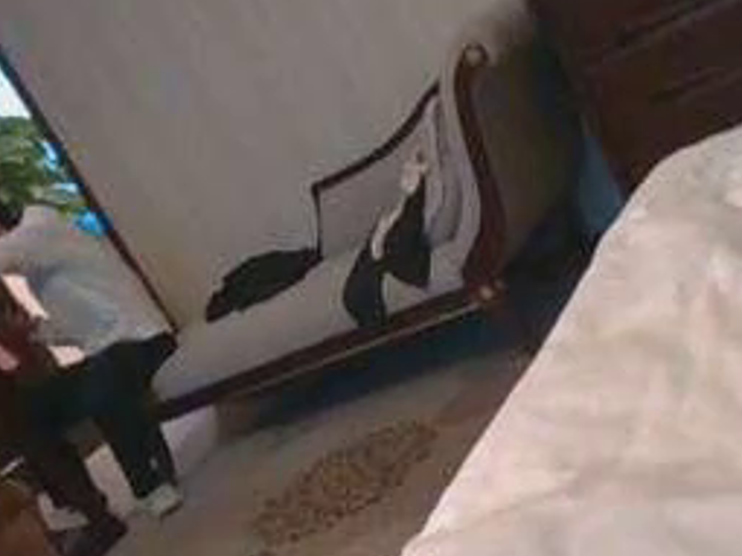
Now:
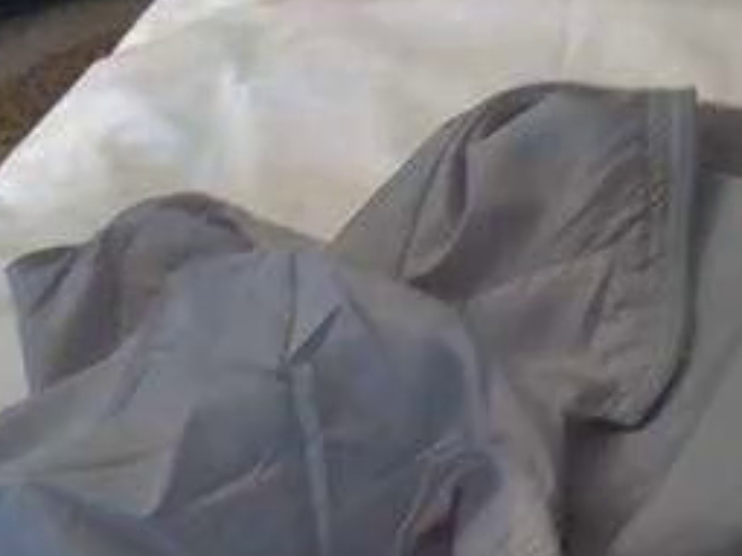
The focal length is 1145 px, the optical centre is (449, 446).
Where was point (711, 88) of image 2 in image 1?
out of view
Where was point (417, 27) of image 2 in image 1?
[723, 534]
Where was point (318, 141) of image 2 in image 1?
out of view
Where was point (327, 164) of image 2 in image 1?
out of view
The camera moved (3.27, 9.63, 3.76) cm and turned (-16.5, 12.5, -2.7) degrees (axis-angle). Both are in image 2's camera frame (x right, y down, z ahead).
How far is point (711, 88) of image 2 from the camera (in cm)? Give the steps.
Same point in image 1: out of view, so can't triangulate
Depth by eye ~ 53.5 cm
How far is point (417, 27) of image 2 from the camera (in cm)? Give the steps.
Same point in image 1: (723, 534)
Lens distortion: small
Corrected for the turn = (723, 534) rotated by (16.5, -12.5, 2.7) degrees = (473, 208)
Parallax in y = 208 - 27 = 181 px
Pixels from centre = 208 - 446 = -238 px
Depth = (focal length * move down - pixels from centre * move ahead) / parallax = (1145 * 9.63 - (-238) * 3.76) / 181 = (11026.35 - (-894.88)) / 181 = 11921.23 / 181 = 65.9 cm
